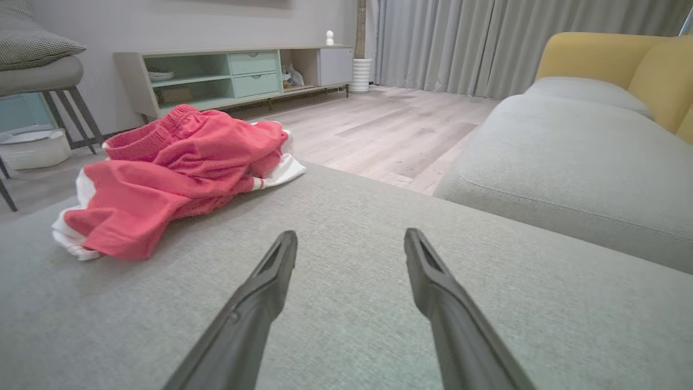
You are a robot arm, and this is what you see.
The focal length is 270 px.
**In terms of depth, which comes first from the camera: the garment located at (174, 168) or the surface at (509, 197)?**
It looks like the garment located at (174, 168) is nearer.

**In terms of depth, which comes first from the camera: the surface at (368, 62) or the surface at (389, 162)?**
It looks like the surface at (389, 162) is nearer.

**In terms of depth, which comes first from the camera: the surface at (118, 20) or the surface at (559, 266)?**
It looks like the surface at (559, 266) is nearer.

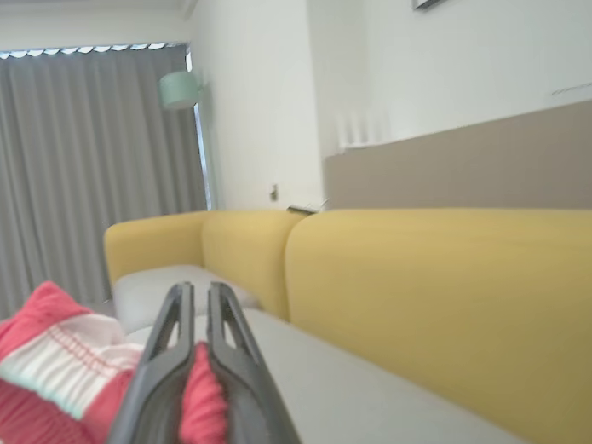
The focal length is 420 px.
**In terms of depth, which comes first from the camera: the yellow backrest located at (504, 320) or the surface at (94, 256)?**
It looks like the yellow backrest located at (504, 320) is nearer.

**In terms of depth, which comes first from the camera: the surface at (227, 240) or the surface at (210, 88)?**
It looks like the surface at (227, 240) is nearer.

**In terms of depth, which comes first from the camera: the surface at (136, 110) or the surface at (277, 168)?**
It looks like the surface at (277, 168) is nearer.

